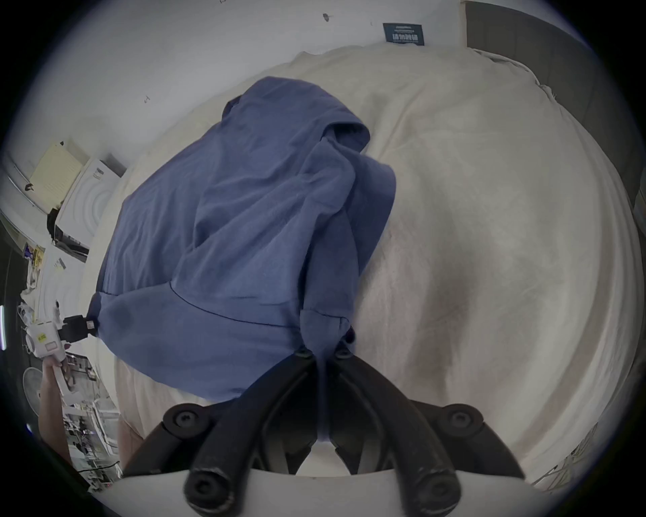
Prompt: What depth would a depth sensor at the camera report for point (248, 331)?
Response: 14.0 cm

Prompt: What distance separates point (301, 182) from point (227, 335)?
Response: 13.8 cm

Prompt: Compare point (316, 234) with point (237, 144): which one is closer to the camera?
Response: Point (316, 234)

